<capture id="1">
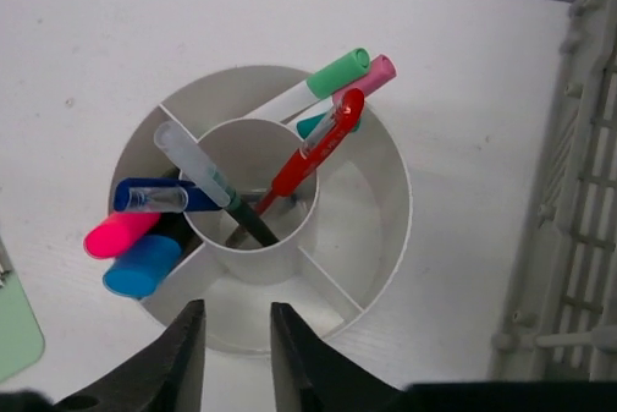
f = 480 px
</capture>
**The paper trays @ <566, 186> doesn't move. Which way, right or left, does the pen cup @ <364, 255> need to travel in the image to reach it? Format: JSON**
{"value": "right"}

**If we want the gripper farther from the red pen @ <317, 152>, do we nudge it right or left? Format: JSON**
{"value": "left"}

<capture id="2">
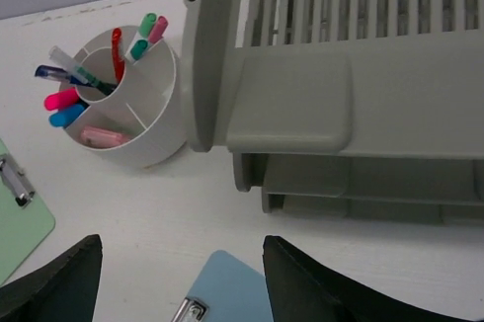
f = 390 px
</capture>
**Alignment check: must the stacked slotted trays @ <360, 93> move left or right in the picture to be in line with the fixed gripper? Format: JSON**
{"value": "left"}

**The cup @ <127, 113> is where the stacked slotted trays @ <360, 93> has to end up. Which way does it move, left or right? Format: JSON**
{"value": "left"}

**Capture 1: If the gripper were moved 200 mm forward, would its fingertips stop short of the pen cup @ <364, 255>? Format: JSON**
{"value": false}

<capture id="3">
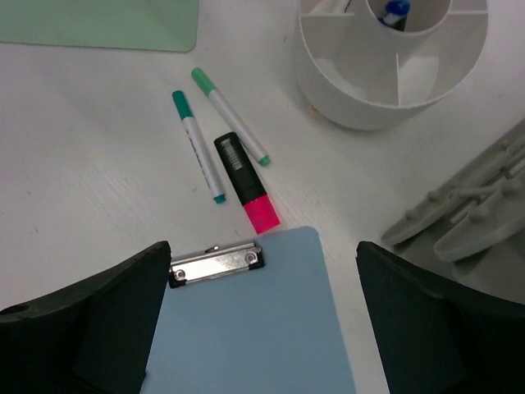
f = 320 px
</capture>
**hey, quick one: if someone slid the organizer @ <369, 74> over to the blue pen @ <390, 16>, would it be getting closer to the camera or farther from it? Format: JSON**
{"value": "closer"}

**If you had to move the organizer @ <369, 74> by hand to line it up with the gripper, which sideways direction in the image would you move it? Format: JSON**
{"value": "left"}

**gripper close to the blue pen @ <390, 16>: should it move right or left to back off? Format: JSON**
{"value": "left"}

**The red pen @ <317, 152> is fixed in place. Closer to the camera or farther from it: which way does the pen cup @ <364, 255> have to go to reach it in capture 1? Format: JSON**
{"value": "closer"}

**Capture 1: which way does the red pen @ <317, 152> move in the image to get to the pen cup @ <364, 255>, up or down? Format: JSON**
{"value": "down"}

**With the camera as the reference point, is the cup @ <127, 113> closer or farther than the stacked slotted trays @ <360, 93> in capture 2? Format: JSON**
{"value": "farther"}

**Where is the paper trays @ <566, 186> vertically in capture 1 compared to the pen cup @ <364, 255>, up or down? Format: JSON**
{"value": "up"}

